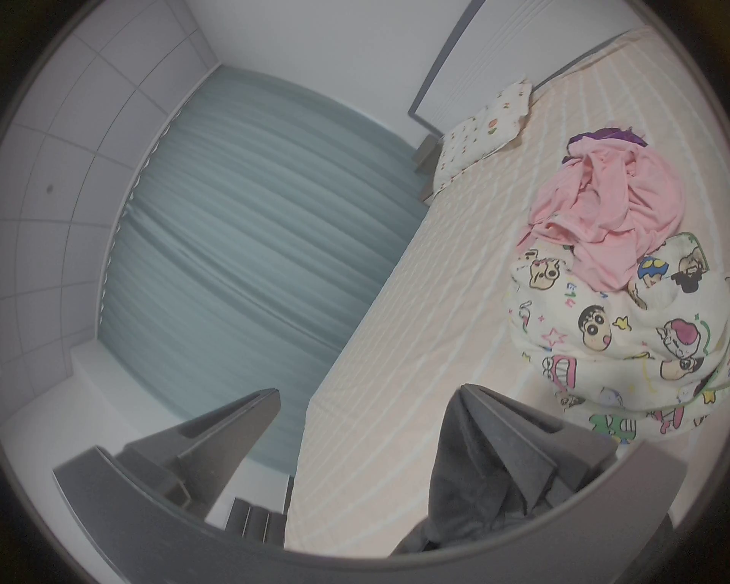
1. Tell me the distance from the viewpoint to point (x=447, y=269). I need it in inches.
Approximately 22.0 inches.
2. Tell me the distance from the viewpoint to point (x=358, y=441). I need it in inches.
Approximately 17.9 inches.
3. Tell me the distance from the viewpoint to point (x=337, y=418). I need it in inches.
Approximately 25.8 inches.
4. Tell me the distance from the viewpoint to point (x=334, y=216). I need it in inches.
Approximately 54.2 inches.
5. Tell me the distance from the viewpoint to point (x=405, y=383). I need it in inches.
Approximately 17.3 inches.
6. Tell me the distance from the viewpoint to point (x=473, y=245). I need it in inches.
Approximately 19.2 inches.
